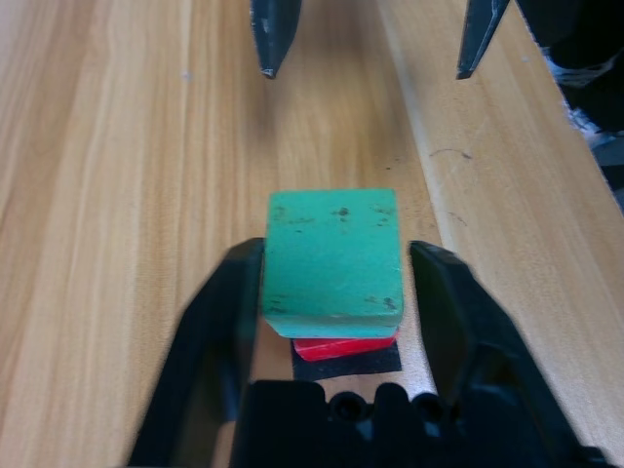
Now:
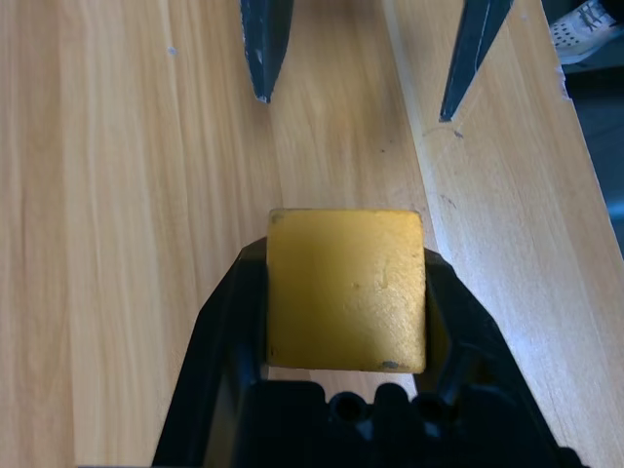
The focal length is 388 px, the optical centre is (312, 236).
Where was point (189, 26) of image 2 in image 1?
[206, 57]
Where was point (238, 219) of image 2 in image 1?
[231, 229]
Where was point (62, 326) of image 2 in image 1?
[15, 335]
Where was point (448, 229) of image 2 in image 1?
[458, 247]
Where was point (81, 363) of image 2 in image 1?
[25, 379]
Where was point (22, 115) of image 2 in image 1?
[30, 125]
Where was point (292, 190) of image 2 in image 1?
hidden
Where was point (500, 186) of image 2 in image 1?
[513, 206]
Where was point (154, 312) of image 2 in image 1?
[123, 323]
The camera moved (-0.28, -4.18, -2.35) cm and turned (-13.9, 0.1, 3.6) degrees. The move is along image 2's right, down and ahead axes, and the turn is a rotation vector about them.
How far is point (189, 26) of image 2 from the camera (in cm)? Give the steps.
In image 1: (206, 57)
Lens distortion: small
Corrected for the turn = (206, 57) rotated by (13.9, -0.1, -3.6) degrees = (172, -66)
Parallax in y = -66 - 26 = -92 px
Pixels from centre = -66 - 236 = -302 px
Depth = (focal length * move down - pixels from centre * move ahead) / parallax = (388 * (-4.18) - (-302) * (-2.35)) / (-92) = (-1621.84 - 709.7) / (-92) = -2331.54 / (-92) = 25.3 cm
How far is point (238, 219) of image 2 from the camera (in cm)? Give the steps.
In image 1: (231, 229)
Lens distortion: small
Corrected for the turn = (231, 229) rotated by (13.9, -0.1, -3.6) degrees = (224, 138)
Parallax in y = 138 - 219 = -81 px
Pixels from centre = 138 - 236 = -98 px
Depth = (focal length * move down - pixels from centre * move ahead) / parallax = (388 * (-4.18) - (-98) * (-2.35)) / (-81) = (-1621.84 - 230.3) / (-81) = -1852.14 / (-81) = 22.9 cm
